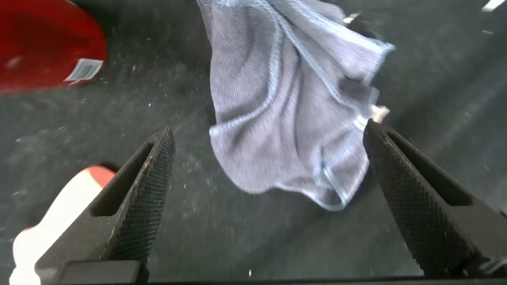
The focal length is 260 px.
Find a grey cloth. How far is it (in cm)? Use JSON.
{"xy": [293, 103], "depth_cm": 18.2}
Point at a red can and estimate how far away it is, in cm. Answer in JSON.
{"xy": [43, 43], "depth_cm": 11.3}
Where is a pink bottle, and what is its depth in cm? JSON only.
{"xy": [55, 222], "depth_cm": 18.0}
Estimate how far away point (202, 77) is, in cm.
19.7
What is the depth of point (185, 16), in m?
0.184
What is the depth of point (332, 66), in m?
0.171
